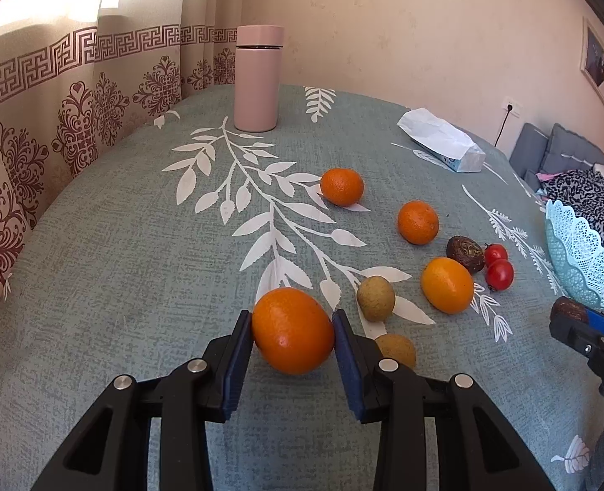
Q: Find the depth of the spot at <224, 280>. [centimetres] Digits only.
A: 16.4
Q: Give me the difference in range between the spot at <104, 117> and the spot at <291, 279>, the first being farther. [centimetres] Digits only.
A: 12.0
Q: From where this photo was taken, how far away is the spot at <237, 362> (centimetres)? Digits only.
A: 8.1
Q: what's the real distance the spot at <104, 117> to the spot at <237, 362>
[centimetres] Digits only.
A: 45.3
